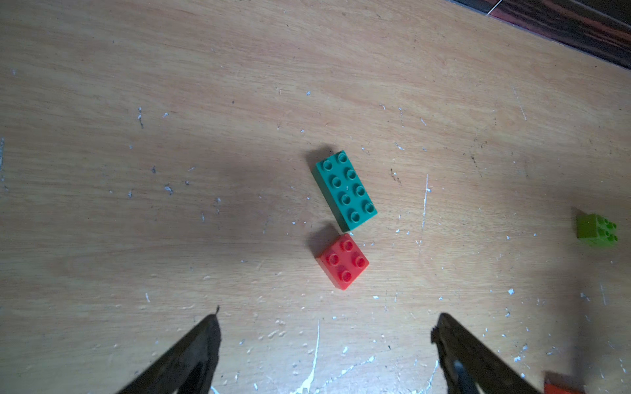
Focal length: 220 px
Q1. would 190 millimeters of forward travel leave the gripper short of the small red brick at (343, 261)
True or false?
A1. False

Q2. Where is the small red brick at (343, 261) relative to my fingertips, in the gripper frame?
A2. 19 millimeters right, 40 millimeters down, 81 millimeters forward

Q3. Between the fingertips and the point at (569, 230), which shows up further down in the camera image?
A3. The fingertips

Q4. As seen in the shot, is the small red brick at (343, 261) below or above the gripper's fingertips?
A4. Above

